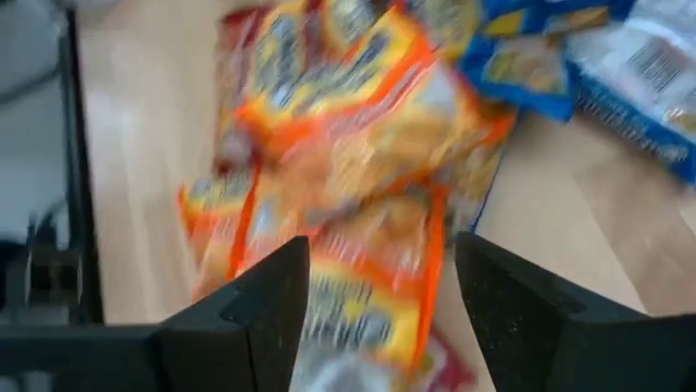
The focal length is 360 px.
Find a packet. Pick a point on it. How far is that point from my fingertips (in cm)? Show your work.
Where the fingertips would meet: pixel (381, 257), depth ≈ 10.9 cm
Packet: pixel (375, 268), depth ≈ 21.7 cm
Ahead = object depth - fingertip depth = 21.7 - 10.9 = 10.8 cm
Right of the fingertips ≈ 0.7 cm
Down from the fingertips ≈ 2.5 cm
Straight-line distance = sqrt(ahead^2 + right^2 + down^2) = sqrt(10.8^2 + 0.7^2 + 2.5^2) = 11.1 cm
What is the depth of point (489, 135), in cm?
21.0
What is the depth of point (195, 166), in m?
0.342
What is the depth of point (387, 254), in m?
0.220
